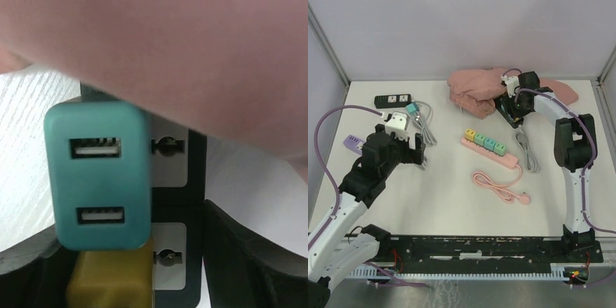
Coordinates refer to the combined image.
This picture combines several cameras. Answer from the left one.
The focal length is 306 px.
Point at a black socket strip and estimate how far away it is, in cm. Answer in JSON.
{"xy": [194, 177], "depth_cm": 11.9}
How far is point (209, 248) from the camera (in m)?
0.121
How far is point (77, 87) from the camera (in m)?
0.146
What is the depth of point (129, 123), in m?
0.076
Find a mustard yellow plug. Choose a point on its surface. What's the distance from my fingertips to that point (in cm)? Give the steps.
Where the fingertips would meet: pixel (146, 205), depth ~ 15.0 cm
Mustard yellow plug: pixel (109, 296), depth ~ 9.0 cm
Forward = object depth - fingertip depth = 9.0 - 15.0 = -6.0 cm
Right of the fingertips ~ -1.0 cm
Down from the fingertips ~ 2.0 cm
Distance = sqrt(forward**2 + right**2 + down**2) = sqrt((-6.0)**2 + (-1.0)**2 + 2.0**2) = 6.4 cm
